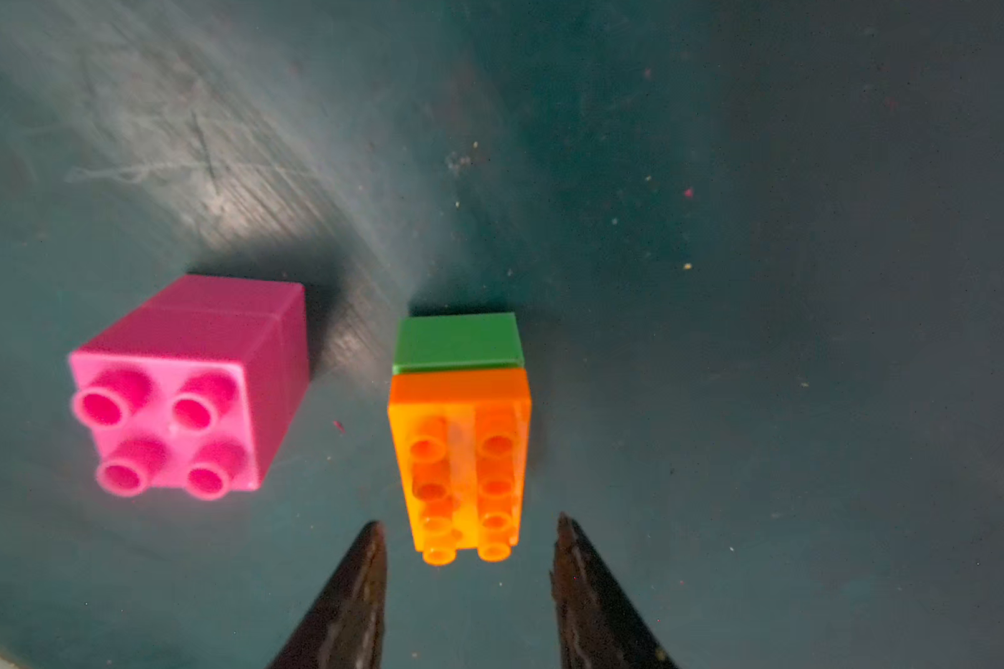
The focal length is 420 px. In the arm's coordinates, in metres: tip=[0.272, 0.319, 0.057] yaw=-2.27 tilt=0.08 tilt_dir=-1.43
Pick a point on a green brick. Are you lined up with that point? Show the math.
Green brick: pixel (458, 343)
Spot straight below the gripper: (453, 500)
Error right in the image ~ 0.002 m
Error up in the image ~ 0.033 m
Image right, in the arm's axes = (cos(yaw), sin(yaw)) = (cos(-2.27), sin(-2.27)) = (-0.644, -0.765)
Image up, in the arm's axes = (-sin(yaw), cos(yaw)) = (0.765, -0.644)
Move = error right * image right + error up * image up = 0.002 * (-0.644, -0.765) + 0.033 * (0.765, -0.644) = (0.024, -0.023) m
Goal = tip + move = (0.272, 0.319) + (0.024, -0.023) = (0.296, 0.296) m
Length of the move = sqrt(0.024**2 + (-0.023)**2) = 0.033 m
Lined up (within 0.02 m)? 0.033 >= 0.02, so no
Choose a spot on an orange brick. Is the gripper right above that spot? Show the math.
Orange brick: pixel (461, 461)
Spot straight below the gripper: (453, 500)
Error right in the image ~ 0.002 m
Error up in the image ~ 0.012 m
Image right, in the arm's axes = (cos(yaw), sin(yaw)) = (cos(-2.27), sin(-2.27)) = (-0.644, -0.765)
Image up, in the arm's axes = (-sin(yaw), cos(yaw)) = (0.765, -0.644)
Move = error right * image right + error up * image up = 0.002 * (-0.644, -0.765) + 0.012 * (0.765, -0.644) = (0.008, -0.009) m
Goal = tip + move = (0.272, 0.319) + (0.008, -0.009) = (0.280, 0.310) m
Length of the move = sqrt(0.008**2 + (-0.009)**2) = 0.012 m
Lined up (within 0.02 m)? 0.012 < 0.02, so yes
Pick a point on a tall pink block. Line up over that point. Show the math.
Tall pink block: pixel (189, 383)
Spot straight below the gripper: (453, 500)
Error right in the image ~ -0.053 m
Error up in the image ~ 0.039 m
Image right, in the arm's axes = (cos(yaw), sin(yaw)) = (cos(-2.27), sin(-2.27)) = (-0.644, -0.765)
Image up, in the arm's axes = (-sin(yaw), cos(yaw)) = (0.765, -0.644)
Move = error right * image right + error up * image up = -0.053 * (-0.644, -0.765) + 0.039 * (0.765, -0.644) = (0.064, 0.015) m
Goal = tip + move = (0.272, 0.319) + (0.064, 0.015) = (0.336, 0.334) m
Length of the move = sqrt(0.064**2 + 0.015**2) = 0.066 m
Lined up already (within 0.02 m)? 0.066 >= 0.02, so no
